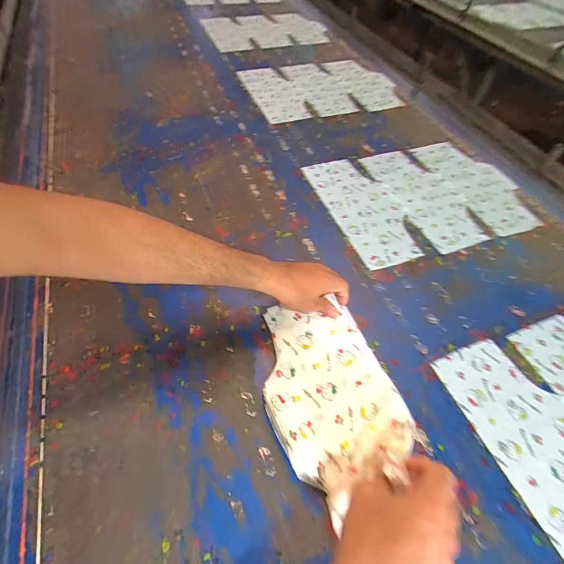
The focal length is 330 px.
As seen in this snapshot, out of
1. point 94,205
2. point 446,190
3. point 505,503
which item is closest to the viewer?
point 94,205

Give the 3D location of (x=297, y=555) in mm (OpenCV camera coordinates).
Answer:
(17, 299, 360)

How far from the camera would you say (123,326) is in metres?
0.52

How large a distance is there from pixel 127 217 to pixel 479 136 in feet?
3.09

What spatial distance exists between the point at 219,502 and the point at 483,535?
30.5 centimetres

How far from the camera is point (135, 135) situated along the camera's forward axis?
82.5cm

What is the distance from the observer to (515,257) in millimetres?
628

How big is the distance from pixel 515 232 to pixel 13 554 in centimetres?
91.8

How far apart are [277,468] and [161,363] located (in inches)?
8.50

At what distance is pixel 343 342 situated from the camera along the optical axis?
0.49 m

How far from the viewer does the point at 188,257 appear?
0.39 metres

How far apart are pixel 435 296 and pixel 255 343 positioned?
320 mm

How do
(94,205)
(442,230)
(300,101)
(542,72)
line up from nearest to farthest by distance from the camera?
(94,205), (442,230), (300,101), (542,72)

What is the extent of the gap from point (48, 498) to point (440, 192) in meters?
0.85

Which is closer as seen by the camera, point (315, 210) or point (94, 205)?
point (94, 205)

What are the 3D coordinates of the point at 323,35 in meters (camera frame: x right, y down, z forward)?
(0.149, -0.894, 1.196)

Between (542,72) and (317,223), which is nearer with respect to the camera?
(317,223)

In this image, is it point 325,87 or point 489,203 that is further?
point 325,87

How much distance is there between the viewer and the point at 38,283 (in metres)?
0.55

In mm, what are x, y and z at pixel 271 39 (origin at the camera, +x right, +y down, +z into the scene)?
(-39, -927, 1260)

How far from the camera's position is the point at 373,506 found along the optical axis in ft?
0.90

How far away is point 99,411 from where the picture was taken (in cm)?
43.6

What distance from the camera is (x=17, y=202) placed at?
286 mm
